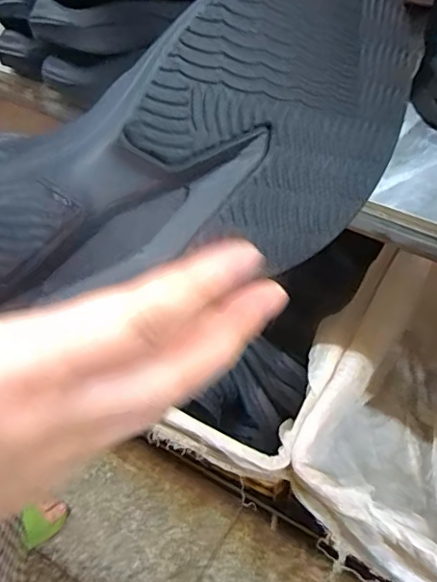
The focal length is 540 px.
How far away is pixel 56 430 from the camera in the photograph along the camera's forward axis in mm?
160

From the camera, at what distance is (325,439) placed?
86.7 cm

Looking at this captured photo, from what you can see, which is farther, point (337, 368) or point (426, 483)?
point (426, 483)

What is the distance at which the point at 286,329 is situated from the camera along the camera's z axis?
1.19 meters

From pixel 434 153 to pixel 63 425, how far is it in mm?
516

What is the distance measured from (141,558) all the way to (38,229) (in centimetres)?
115.1

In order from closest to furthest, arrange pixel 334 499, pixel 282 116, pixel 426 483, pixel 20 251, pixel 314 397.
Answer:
pixel 20 251
pixel 282 116
pixel 334 499
pixel 314 397
pixel 426 483

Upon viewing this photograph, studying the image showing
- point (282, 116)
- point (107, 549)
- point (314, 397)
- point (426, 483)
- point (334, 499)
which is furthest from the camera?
point (107, 549)

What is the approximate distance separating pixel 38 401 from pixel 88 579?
1.16 m

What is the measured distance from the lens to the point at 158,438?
2.982 ft

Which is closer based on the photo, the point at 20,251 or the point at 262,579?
the point at 20,251

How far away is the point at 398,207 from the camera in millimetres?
505

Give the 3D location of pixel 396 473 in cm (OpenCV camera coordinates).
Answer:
(35.1, 36.4, 109.7)

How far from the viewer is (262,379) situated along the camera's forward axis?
1.07 m

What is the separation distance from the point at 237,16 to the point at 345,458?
99.3 centimetres

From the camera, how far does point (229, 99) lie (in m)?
0.20

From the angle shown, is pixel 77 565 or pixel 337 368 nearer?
pixel 337 368

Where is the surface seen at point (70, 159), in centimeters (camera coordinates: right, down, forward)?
(-5.5, -4.9, 20.0)

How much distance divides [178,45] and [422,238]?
376mm

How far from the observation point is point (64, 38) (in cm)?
53.8

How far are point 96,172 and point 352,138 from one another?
110 mm

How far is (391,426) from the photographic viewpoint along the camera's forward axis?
111.3 centimetres

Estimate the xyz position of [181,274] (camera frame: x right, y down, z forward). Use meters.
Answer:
(-0.011, -0.005, 0.157)
